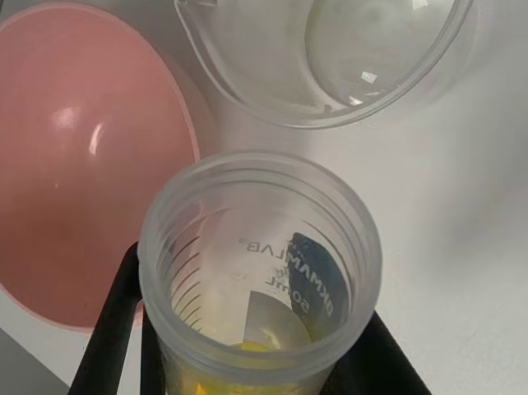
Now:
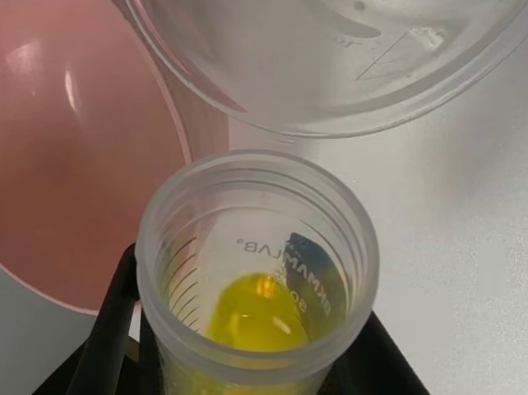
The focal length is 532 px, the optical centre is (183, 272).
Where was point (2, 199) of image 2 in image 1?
[19, 227]
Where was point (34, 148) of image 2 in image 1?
[54, 192]
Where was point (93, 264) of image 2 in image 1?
[92, 289]
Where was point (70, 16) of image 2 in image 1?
[108, 91]
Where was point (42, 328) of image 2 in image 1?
out of view
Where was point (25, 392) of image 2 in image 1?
out of view
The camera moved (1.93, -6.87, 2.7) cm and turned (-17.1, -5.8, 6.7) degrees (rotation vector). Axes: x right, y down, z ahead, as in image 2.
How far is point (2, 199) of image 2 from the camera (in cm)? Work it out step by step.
Same point in image 1: (19, 227)
Lens distortion: small
With the camera's turn undone = (19, 227) rotated by (17.1, 5.8, -6.7) degrees = (54, 80)
Disparity in y = 80 - 199 = -119 px
Pixels from centre = 80 - 272 = -192 px
Depth = (focal length * move down - pixels from centre * move ahead) / disparity = (532 * (-6.87) - (-192) * 2.7) / (-119) = (-3654.84 - (-518.4)) / (-119) = -3136.44 / (-119) = 26.4 cm
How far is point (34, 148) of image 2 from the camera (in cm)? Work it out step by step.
Same point in image 1: (54, 192)
Lens distortion: small
With the camera's turn undone = (54, 192) rotated by (17.1, 5.8, -6.7) degrees = (82, 35)
Disparity in y = 35 - 148 = -113 px
Pixels from centre = 35 - 272 = -237 px
Depth = (focal length * move down - pixels from centre * move ahead) / disparity = (532 * (-6.87) - (-237) * 2.7) / (-113) = (-3654.84 - (-639.9)) / (-113) = -3014.94 / (-113) = 26.7 cm
